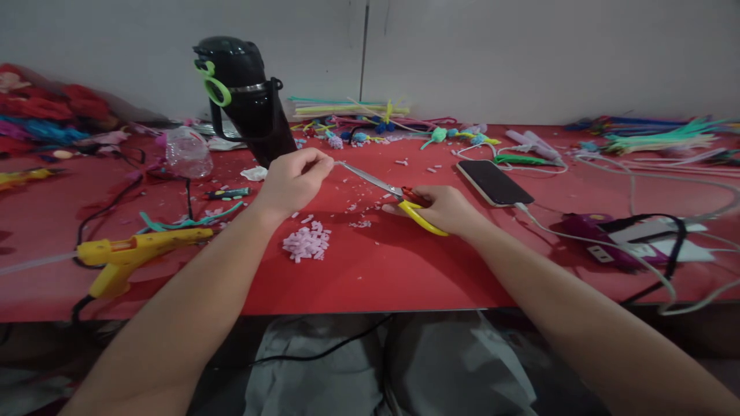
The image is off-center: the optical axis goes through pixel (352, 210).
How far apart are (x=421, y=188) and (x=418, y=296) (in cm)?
18.8

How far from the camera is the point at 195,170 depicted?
357 mm

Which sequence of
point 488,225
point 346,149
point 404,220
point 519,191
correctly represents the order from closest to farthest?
point 488,225, point 404,220, point 519,191, point 346,149

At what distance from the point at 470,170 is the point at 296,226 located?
373mm

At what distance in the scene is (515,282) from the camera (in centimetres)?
21.0

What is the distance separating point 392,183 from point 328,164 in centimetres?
17.9

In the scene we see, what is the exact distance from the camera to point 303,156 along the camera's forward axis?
0.21m

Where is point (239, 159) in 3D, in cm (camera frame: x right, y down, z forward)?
(-25.8, -15.6, 42.8)

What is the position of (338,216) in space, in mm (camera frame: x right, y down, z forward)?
(-23, 14, 308)

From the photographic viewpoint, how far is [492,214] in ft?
1.06

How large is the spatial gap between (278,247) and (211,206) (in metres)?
0.17

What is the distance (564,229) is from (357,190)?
34.4 cm

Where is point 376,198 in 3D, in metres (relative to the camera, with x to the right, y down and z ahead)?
(0.043, -0.028, 0.336)

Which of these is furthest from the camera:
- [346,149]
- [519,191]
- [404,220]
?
[346,149]

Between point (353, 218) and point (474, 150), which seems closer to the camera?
point (353, 218)

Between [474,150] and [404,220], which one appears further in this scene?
[474,150]

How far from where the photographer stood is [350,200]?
13.15 inches

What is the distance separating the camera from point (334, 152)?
0.44 m

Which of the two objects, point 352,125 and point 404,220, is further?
point 352,125

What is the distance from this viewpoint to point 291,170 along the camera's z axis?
0.20 metres

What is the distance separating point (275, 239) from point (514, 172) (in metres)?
0.52

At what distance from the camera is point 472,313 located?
0.983ft

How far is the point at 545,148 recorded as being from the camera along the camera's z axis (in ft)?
1.45
